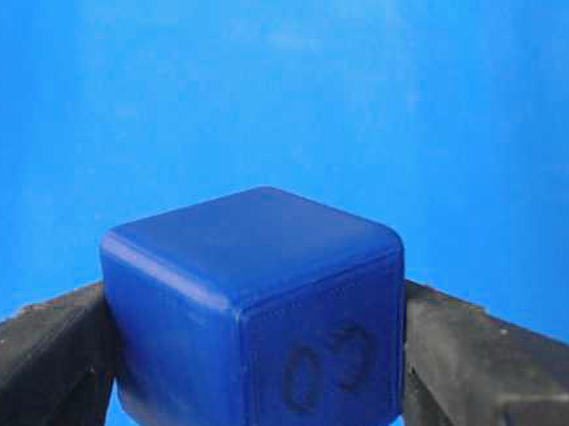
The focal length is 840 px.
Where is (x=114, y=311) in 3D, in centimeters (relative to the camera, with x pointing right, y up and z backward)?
(-2.8, -1.6, -14.0)

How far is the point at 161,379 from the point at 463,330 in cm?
5.0

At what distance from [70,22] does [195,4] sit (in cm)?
6.2

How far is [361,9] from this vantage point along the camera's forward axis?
446 millimetres

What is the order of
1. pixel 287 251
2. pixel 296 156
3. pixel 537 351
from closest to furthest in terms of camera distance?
pixel 537 351, pixel 287 251, pixel 296 156

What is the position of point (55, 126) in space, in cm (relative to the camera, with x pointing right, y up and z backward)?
(-10.5, 4.0, -38.7)

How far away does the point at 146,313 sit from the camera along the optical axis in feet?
0.438

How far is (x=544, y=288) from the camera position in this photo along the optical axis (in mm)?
420

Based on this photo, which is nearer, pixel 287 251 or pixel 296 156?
pixel 287 251

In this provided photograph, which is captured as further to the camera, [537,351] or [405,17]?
[405,17]

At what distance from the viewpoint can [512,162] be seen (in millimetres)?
437

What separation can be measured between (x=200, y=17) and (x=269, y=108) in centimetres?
5.7

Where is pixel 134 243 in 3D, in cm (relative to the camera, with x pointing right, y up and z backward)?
(-2.4, -0.5, -13.6)

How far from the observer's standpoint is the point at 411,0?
45.3cm

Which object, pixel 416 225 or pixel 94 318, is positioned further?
pixel 416 225

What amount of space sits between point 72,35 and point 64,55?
11 mm

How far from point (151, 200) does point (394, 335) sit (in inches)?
10.65

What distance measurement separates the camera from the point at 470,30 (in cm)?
45.5

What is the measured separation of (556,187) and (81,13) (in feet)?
0.829

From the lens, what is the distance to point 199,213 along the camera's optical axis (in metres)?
0.148

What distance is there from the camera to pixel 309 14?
0.438 meters

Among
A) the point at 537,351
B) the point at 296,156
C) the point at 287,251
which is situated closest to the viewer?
the point at 537,351

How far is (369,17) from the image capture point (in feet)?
1.460
